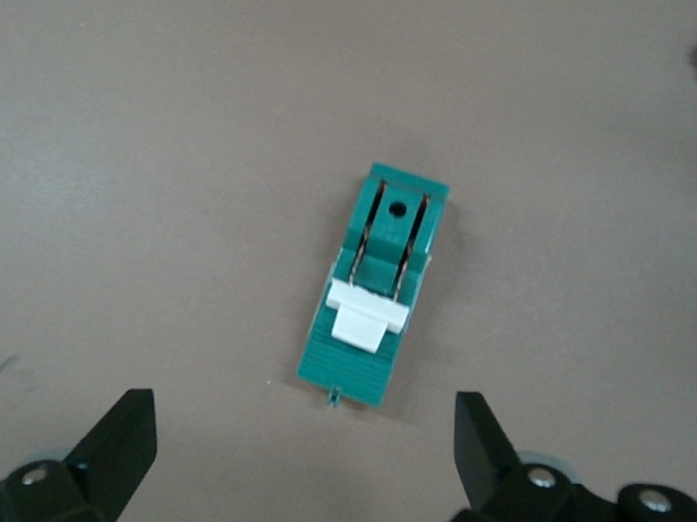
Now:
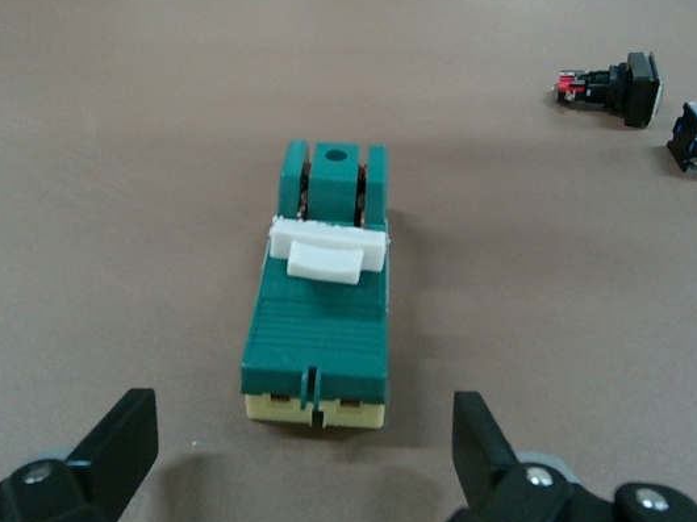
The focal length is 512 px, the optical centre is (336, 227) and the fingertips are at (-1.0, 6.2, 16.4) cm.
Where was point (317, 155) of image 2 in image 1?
[382, 208]
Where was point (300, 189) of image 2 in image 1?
[360, 244]
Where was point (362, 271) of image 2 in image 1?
[383, 336]
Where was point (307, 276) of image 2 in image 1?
[343, 341]
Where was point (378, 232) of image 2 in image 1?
[404, 307]
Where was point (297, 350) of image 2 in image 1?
[330, 373]
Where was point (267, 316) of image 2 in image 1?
[316, 342]
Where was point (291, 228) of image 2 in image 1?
[342, 294]
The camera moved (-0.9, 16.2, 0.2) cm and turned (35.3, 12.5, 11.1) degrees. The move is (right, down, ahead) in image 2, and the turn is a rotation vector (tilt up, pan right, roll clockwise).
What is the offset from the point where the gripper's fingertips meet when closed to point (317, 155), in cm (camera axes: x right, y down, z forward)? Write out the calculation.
In image 1: (382, 208)
Lens distortion: small
Corrected for the turn = (382, 208) rotated by (-35.3, -12.5, -11.1) degrees = (295, 563)
Disparity in y = 563 - 155 = 408 px
Pixels from centre = 563 - 227 = 336 px
Depth = (focal length * move down - pixels from centre * move ahead) / disparity = (512 * 16.2 - 336 * 0.2) / 408 = (8294.4 - 67.2) / 408 = 8227.2 / 408 = 20.2 cm
Right of the camera = (x - centre x) * depth / focal length = (317 - 336) * 20.2 / 512 = -0.7 cm
Down from the camera = (y - centre y) * depth / focal length = (155 - 227) * 20.2 / 512 = -2.8 cm
Offset = (right, down, depth) - fingertips = (-0.7, -2.8, 20.2) - (-1.0, 6.2, 16.4) = (0.3, -9.0, 3.8) cm
Would the fingertips close on that exact spot? no
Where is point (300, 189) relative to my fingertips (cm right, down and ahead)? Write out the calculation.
In image 1: (360, 244)
Lens distortion: small
Corrected for the turn = (360, 244) rotated by (-35.3, -12.5, -11.1) degrees = (277, 624)
Disparity in y = 624 - 189 = 435 px
Pixels from centre = 624 - 227 = 397 px
Depth = (focal length * move down - pixels from centre * move ahead) / disparity = (512 * 16.2 - 397 * 0.2) / 435 = (8294.4 - 79.4) / 435 = 8215 / 435 = 18.9 cm
Right of the camera = (x - centre x) * depth / focal length = (300 - 336) * 18.9 / 512 = -1.3 cm
Down from the camera = (y - centre y) * depth / focal length = (189 - 227) * 18.9 / 512 = -1.4 cm
Offset = (right, down, depth) - fingertips = (-1.3, -1.4, 18.9) - (-1.0, 6.2, 16.4) = (-0.3, -7.6, 2.5) cm
Would the fingertips close on that exact spot? no
